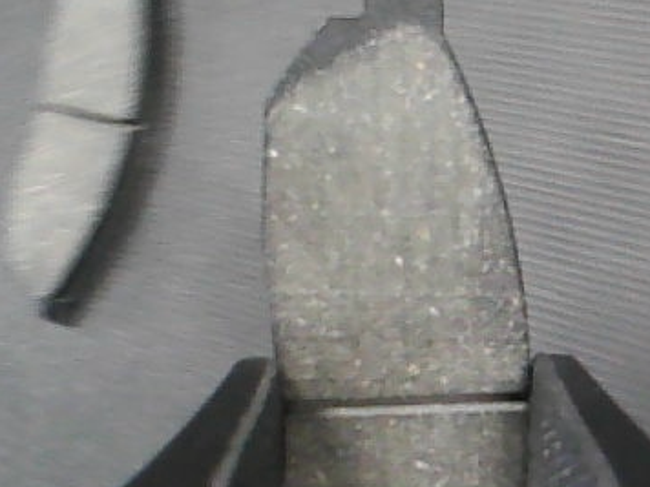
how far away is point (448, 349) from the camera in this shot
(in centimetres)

11.8 centimetres

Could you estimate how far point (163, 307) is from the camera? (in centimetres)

26.2 centimetres

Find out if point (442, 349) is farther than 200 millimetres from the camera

no

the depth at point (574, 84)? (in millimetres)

213 millimetres

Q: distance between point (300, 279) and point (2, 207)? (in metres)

0.200 metres

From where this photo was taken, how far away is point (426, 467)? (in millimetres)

119 millimetres

